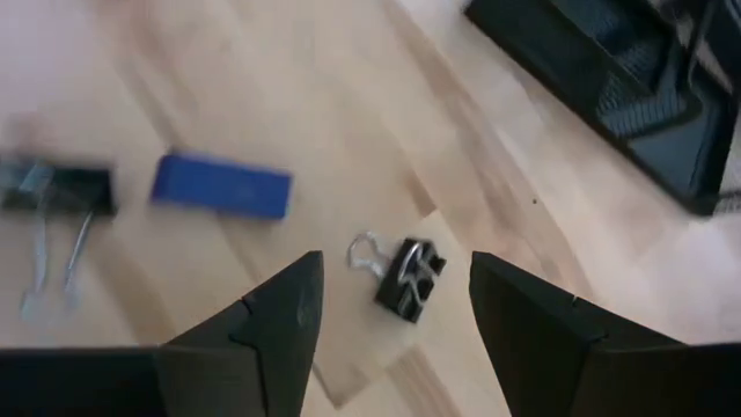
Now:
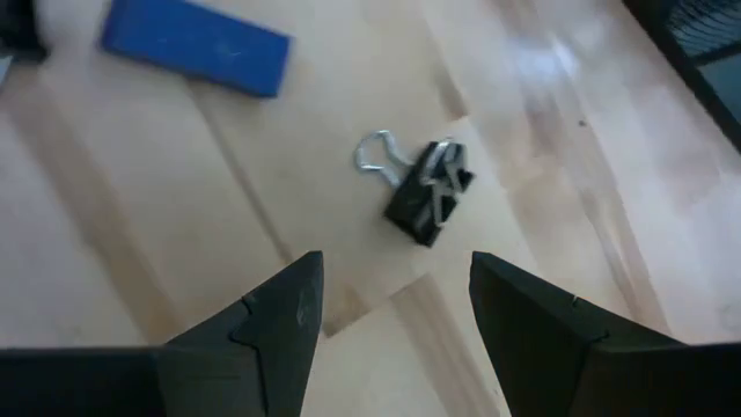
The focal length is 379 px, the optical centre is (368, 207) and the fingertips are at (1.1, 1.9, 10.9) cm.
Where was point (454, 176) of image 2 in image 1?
[427, 267]
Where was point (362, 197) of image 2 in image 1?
[355, 288]
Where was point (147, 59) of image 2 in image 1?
[187, 207]
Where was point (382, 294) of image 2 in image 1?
[379, 367]
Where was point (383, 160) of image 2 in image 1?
[371, 256]
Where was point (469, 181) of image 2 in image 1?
[442, 265]
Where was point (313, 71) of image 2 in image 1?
[310, 195]
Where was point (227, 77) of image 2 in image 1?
[245, 210]
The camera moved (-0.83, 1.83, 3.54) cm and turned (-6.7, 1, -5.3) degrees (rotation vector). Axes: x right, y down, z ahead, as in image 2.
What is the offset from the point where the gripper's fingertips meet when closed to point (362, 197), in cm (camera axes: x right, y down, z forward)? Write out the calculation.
Same point in image 1: (355, 288)
Lens distortion: small
Without the rotation = (355, 288) rotated by (6.7, -1, 5.3) degrees = (343, 241)
Parallax in y = 241 - 197 = 44 px
Pixels from centre = 241 - 207 = 34 px
Depth = (focal length · move down - pixels from centre · move ahead) / parallax = (379 · 1.83 - 34 · 3.54) / 44 = (693.57 - 120.36) / 44 = 573.21 / 44 = 13.0 cm
Right of the camera = (x - centre x) · depth / focal length = (362 - 368) · 13.0 / 379 = -0.2 cm
Down from the camera = (y - centre y) · depth / focal length = (197 - 207) · 13.0 / 379 = -0.3 cm
Offset = (right, down, depth) - fingertips = (-0.2, -0.3, 13.0) - (1.1, 1.9, 10.9) = (-1.3, -2.2, 2.1) cm
Between the fingers? no
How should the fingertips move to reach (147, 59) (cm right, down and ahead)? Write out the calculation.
Same point in image 1: (187, 207)
Lens distortion: small
Without the rotation = (187, 207) rotated by (6.7, -1, 5.3) degrees = (180, 145)
Parallax in y = 145 - 59 = 86 px
Pixels from centre = 145 - 207 = -62 px
Depth = (focal length · move down - pixels from centre · move ahead) / parallax = (379 · 1.83 - (-62) · 3.54) / 86 = (693.57 - (-219.48)) / 86 = 913.05 / 86 = 10.6 cm
Right of the camera = (x - centre x) · depth / focal length = (147 - 368) · 10.6 / 379 = -6.2 cm
Down from the camera = (y - centre y) · depth / focal length = (59 - 207) · 10.6 / 379 = -4.1 cm
Offset = (right, down, depth) - fingertips = (-6.2, -4.1, 10.6) - (1.1, 1.9, 10.9) = (-7.3, -6.0, -0.3) cm
Between the fingers? no
